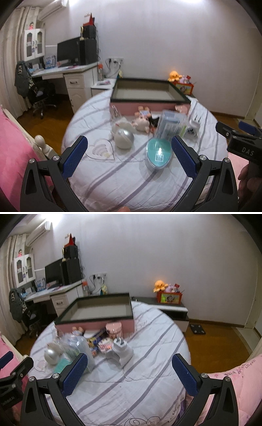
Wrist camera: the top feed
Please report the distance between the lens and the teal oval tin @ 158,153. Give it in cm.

17 cm

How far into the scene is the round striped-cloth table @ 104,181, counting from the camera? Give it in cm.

14 cm

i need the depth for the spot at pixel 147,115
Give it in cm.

27 cm

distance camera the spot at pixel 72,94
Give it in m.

1.18 m

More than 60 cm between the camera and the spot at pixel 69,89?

yes

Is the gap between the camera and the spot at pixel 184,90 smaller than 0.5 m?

no

